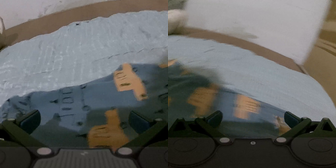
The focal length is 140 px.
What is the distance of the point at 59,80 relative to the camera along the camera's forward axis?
0.923ft

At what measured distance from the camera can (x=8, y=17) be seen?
1183 mm

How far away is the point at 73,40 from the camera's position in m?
0.42

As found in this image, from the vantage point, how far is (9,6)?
1.10 meters

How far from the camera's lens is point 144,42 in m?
0.31

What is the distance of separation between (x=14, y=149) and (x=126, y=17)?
1.700 feet

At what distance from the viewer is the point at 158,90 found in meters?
0.19

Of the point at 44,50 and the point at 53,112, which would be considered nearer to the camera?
the point at 53,112

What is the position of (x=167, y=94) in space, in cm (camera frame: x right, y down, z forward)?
(12.1, 1.7, 17.5)

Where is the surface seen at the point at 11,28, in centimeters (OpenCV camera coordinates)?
(-75.5, -55.7, 119.1)

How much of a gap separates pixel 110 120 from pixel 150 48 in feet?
0.70

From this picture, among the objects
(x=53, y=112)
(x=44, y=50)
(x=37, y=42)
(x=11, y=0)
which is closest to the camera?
(x=53, y=112)

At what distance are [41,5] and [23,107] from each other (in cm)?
126.5

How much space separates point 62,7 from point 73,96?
1.22 meters

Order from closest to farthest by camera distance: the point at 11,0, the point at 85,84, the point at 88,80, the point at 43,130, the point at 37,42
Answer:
the point at 43,130 → the point at 85,84 → the point at 88,80 → the point at 37,42 → the point at 11,0

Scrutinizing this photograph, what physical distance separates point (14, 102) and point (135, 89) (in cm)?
19.2

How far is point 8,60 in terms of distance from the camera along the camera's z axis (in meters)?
0.44

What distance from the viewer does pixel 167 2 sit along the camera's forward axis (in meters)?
0.78

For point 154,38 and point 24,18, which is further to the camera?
point 24,18

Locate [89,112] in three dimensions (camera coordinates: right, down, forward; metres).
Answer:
(0.008, 0.039, 0.190)

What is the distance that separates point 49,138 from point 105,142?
72 mm

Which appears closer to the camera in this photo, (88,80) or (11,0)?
(88,80)

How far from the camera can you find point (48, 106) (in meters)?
0.21
